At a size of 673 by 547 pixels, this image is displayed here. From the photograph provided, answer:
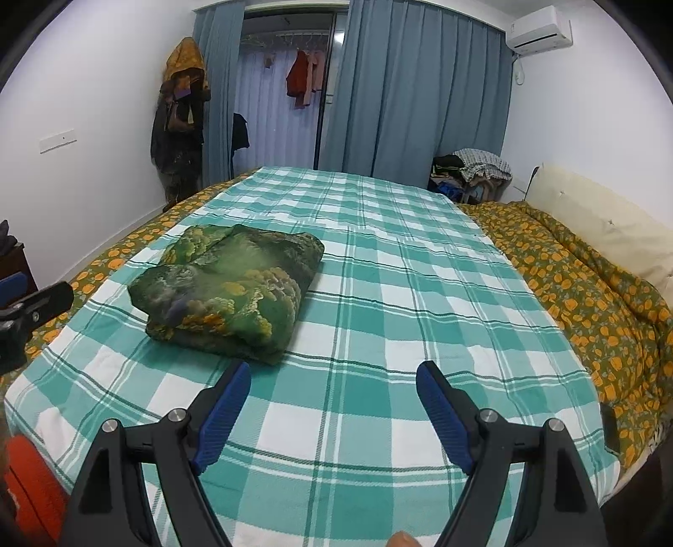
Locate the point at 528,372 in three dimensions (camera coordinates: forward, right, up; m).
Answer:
(0.405, 0.410, -0.170)

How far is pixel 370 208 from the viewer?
3.485 ft

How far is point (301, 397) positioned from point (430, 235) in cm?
80.3

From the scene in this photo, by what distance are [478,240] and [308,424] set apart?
39.27 inches

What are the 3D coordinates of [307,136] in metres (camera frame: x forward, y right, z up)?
(3.229, -0.370, 2.230)

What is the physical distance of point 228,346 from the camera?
1.124 ft

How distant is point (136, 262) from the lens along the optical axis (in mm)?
545

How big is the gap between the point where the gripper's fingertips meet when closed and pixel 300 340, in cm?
30.1

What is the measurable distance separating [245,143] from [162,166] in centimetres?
121.2

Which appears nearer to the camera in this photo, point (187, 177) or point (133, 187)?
point (133, 187)

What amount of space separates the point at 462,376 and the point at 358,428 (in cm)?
22.2

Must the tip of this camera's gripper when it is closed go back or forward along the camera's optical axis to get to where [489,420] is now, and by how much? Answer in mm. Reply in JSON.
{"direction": "back", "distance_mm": 57}

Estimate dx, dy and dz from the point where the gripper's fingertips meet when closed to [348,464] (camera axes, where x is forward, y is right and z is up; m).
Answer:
(0.130, 0.018, -0.172)

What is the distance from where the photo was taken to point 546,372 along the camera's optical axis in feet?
1.314

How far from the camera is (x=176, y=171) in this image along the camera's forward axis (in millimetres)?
1884

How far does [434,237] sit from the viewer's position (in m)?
0.914

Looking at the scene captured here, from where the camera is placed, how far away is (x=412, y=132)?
182.8cm

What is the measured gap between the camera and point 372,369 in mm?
389

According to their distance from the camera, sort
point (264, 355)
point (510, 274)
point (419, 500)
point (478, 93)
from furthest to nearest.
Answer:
point (478, 93) → point (510, 274) → point (264, 355) → point (419, 500)

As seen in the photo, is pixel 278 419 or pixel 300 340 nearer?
pixel 278 419

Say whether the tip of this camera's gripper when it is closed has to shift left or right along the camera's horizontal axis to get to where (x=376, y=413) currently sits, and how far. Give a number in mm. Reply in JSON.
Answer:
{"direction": "right", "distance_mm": 59}

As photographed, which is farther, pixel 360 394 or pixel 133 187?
pixel 133 187

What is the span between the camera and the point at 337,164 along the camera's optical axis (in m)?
2.194

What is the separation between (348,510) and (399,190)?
4.918 ft

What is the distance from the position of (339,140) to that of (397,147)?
525mm

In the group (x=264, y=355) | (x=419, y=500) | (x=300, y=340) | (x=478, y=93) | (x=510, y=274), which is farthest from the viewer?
(x=478, y=93)

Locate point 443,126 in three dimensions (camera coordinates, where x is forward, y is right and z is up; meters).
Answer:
(1.837, 1.003, 1.499)
